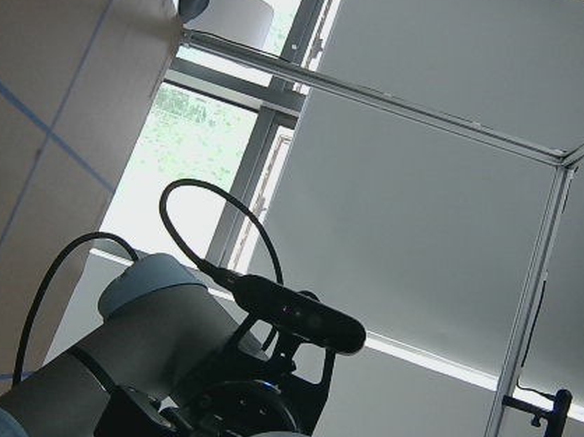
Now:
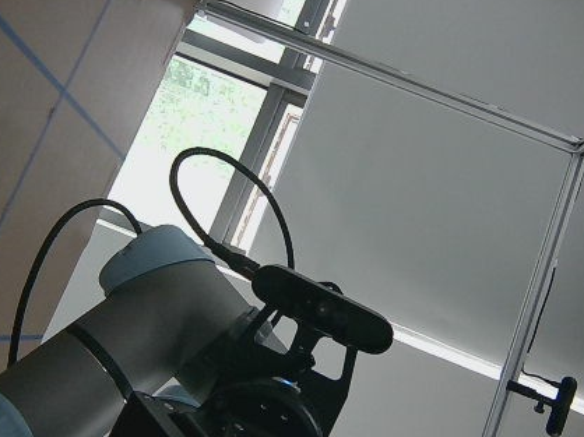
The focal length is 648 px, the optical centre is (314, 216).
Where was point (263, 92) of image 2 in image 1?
[254, 116]
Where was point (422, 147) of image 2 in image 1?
[412, 163]
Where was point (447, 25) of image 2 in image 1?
[432, 42]
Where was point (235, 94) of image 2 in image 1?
[227, 118]
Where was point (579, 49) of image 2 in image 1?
[563, 60]
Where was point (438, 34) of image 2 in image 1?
[423, 51]
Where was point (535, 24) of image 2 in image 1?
[519, 37]
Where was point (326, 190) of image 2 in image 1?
[319, 210]
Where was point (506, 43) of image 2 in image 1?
[491, 58]
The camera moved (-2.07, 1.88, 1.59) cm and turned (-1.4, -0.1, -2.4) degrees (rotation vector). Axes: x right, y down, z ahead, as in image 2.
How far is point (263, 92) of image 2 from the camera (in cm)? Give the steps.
Same point in image 1: (254, 116)
Lens distortion: small
Corrected for the turn = (254, 116) rotated by (1.4, 0.1, 2.4) degrees = (259, 97)
Disparity in y = 97 − 92 = 5 px, too small to triangulate
Depth ≈ 298.7 cm
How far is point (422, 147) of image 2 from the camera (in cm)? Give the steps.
Same point in image 1: (412, 163)
Lens distortion: small
Corrected for the turn = (412, 163) rotated by (1.4, 0.1, 2.4) degrees = (416, 151)
Disparity in x = 416 − 422 = -6 px, too small to triangulate
Depth ≈ 270.1 cm
